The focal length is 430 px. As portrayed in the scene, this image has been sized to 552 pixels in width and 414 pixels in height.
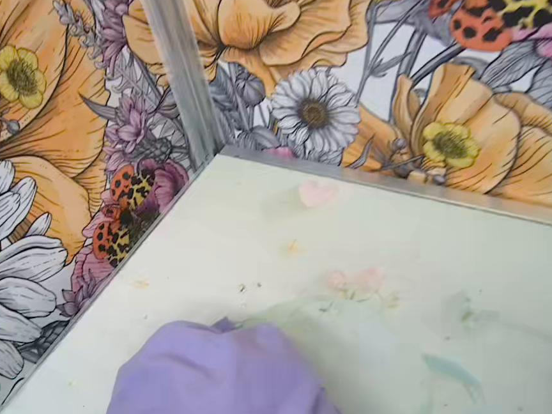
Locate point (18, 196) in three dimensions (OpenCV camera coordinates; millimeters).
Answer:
(-309, -13, 468)

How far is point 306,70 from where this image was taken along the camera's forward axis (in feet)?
1.928

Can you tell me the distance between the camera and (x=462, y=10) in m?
0.467

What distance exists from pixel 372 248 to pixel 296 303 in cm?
10.9

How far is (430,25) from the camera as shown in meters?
0.487

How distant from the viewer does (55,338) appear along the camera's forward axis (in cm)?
55.4

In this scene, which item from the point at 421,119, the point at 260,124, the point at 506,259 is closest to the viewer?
the point at 506,259

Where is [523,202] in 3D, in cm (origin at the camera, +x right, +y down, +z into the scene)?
(26.8, 0.1, 55.9)

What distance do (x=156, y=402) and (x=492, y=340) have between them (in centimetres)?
30.8

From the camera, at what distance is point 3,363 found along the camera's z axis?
487 millimetres

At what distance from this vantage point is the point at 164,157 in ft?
2.228

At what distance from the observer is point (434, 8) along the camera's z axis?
476 mm

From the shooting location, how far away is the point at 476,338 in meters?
0.434

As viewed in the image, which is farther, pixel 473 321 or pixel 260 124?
pixel 260 124

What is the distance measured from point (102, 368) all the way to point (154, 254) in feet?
0.537

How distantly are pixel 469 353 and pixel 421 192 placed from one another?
0.681 feet

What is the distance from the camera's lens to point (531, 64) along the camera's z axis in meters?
0.470

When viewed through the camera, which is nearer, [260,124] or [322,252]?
[322,252]

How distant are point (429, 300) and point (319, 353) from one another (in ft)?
0.398

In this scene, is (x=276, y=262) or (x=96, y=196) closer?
(x=276, y=262)

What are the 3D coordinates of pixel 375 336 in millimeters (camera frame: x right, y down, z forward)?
(95, 123, 447)

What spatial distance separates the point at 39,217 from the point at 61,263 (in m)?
0.074

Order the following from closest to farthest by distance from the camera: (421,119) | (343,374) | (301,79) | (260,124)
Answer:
1. (343,374)
2. (421,119)
3. (301,79)
4. (260,124)
